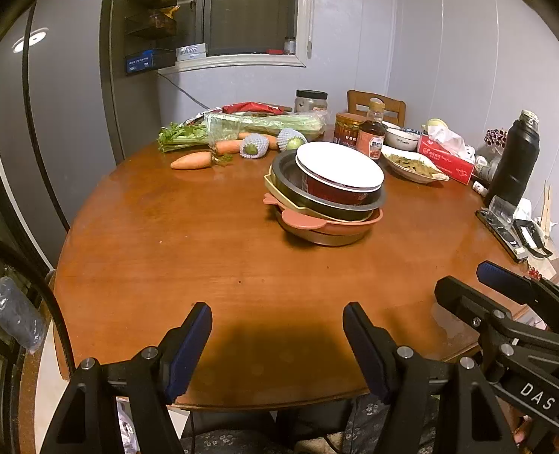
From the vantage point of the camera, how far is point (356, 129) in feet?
1.609

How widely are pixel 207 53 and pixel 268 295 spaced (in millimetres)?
1489

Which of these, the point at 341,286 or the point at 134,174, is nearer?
the point at 341,286

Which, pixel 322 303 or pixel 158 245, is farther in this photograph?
pixel 158 245

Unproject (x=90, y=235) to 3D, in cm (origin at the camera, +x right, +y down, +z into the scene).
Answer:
(-28.8, 0.6, 26.4)

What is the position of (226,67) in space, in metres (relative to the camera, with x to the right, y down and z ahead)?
(-0.317, -0.981, 1.140)

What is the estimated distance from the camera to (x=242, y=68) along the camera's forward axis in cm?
116.4

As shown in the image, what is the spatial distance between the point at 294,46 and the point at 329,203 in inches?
56.24

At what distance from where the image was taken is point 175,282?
0.217 metres

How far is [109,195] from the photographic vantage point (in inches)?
13.89

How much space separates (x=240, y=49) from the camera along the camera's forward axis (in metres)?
1.099

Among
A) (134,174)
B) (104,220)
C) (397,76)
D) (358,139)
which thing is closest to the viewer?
(104,220)

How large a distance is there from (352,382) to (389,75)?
1791mm

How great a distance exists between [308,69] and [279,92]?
24.8 cm

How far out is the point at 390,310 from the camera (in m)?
0.202

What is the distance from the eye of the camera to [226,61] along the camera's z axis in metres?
1.115

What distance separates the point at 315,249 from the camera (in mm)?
266

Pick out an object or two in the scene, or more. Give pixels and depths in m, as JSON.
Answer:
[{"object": "pink eared plate", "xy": [300, 221], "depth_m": 0.222}, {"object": "round wooden table", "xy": [161, 246], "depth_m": 0.257}]
